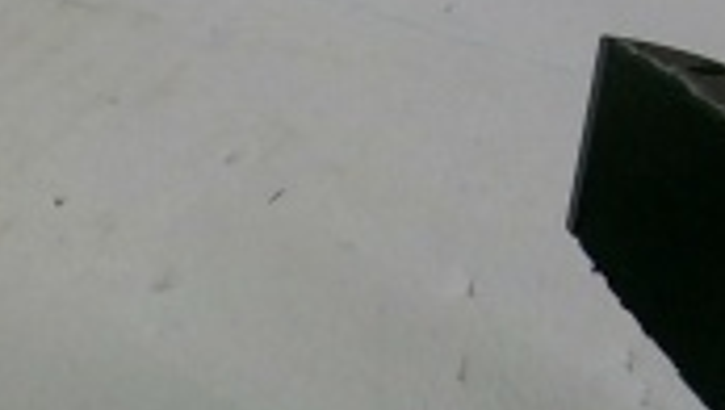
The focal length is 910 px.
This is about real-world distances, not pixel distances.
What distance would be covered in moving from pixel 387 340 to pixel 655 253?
6.6 cm

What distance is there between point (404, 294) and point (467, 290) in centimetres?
1.2

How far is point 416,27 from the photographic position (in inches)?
9.43

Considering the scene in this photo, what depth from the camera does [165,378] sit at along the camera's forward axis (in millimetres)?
151

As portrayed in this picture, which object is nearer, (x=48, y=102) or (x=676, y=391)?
(x=676, y=391)

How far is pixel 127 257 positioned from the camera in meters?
0.17

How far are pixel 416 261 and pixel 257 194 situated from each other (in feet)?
0.11

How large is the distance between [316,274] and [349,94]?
57 millimetres

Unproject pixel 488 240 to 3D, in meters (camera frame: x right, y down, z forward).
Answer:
(0.023, 0.007, 0.184)

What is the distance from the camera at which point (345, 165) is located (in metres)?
0.20

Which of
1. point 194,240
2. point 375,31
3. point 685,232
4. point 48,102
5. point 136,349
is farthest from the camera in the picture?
point 375,31

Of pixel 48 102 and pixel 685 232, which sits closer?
pixel 685 232

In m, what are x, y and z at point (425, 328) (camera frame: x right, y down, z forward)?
(0.010, 0.021, 0.166)

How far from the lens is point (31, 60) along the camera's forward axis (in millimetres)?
214

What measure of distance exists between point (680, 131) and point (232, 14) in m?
0.16

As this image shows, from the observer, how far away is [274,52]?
0.23 metres

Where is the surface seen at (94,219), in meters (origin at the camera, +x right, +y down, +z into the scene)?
(-0.053, 0.003, 0.176)

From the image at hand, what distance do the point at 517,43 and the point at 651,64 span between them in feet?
0.44

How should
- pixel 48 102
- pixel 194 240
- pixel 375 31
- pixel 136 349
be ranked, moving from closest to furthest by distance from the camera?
pixel 136 349
pixel 194 240
pixel 48 102
pixel 375 31

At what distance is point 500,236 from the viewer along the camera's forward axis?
0.18 metres

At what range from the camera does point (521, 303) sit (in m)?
0.17

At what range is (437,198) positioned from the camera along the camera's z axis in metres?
0.19
